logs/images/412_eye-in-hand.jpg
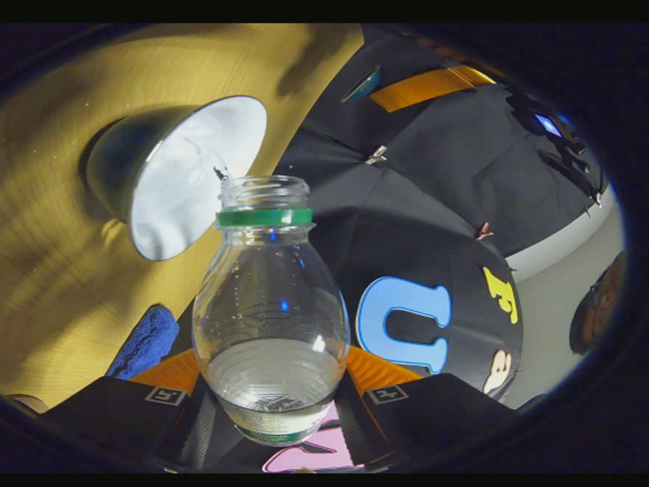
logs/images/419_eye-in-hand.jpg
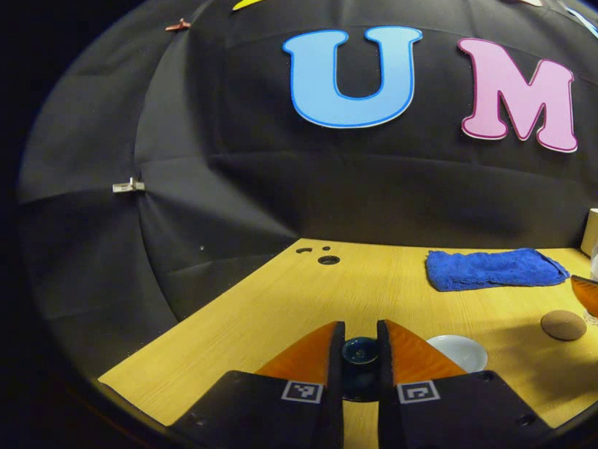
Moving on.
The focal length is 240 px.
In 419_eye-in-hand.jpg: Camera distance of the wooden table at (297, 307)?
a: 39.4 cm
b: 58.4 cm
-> a
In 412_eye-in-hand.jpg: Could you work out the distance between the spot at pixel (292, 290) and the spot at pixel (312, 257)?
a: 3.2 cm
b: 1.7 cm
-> b
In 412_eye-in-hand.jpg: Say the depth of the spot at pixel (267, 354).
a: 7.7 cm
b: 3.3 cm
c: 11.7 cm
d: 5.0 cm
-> a
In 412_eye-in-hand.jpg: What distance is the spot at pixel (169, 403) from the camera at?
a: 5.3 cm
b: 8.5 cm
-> a
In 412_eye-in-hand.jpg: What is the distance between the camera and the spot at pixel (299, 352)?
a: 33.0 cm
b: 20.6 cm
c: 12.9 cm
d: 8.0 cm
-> d
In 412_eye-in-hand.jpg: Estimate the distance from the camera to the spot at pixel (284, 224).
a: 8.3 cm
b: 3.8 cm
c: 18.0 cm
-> a
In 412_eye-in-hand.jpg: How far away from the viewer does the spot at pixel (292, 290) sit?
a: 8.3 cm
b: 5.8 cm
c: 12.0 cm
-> a
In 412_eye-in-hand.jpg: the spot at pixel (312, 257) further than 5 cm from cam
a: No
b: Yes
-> b
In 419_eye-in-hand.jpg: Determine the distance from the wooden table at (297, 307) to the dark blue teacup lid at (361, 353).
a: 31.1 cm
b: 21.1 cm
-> a
